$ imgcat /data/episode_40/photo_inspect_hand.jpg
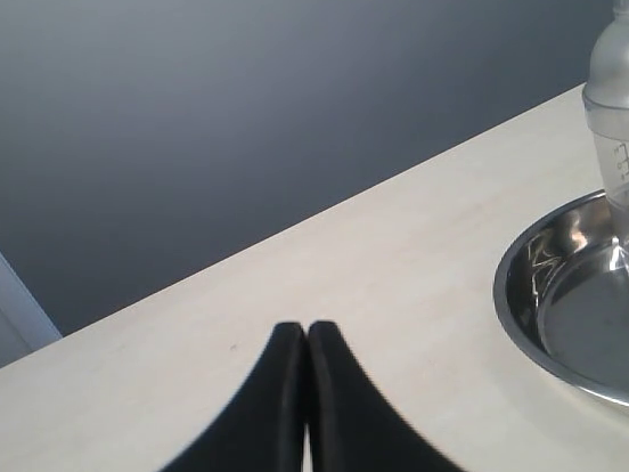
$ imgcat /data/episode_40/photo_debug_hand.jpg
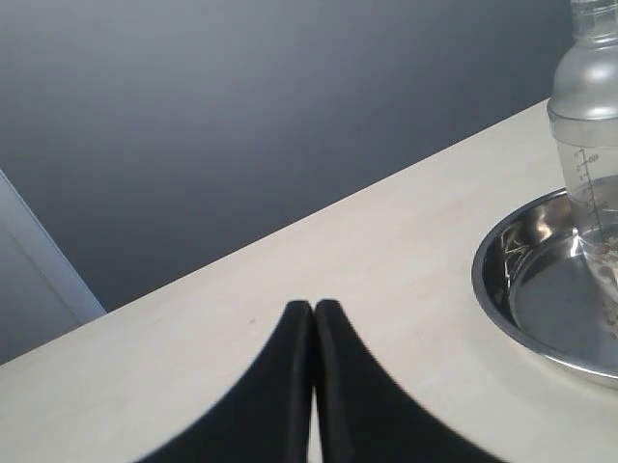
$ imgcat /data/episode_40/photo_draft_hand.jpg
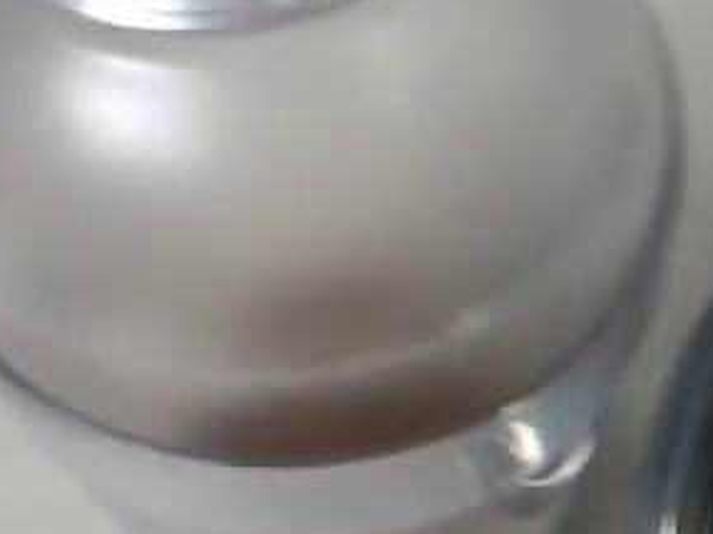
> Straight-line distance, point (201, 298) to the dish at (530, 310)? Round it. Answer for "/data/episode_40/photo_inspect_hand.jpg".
about 15 inches
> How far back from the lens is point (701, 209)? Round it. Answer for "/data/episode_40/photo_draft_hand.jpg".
about 12 inches
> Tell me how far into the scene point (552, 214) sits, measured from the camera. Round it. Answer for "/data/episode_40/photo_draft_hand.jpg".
about 12 inches
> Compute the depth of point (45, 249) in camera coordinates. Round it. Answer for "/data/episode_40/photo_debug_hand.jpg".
about 38 inches
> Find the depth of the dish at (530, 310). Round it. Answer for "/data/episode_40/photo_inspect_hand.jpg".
about 16 inches
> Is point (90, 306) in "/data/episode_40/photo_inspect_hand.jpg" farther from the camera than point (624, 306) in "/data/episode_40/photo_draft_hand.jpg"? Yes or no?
yes
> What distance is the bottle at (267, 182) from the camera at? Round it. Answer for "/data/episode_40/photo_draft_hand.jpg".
about 12 inches
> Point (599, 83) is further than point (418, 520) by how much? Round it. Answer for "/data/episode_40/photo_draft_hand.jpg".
about 2 inches
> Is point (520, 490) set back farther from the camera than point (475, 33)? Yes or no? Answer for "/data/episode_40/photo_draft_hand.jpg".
no
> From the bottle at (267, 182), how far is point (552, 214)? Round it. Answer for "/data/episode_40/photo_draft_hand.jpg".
about 3 inches
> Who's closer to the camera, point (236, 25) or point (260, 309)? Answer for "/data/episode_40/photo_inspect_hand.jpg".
point (260, 309)
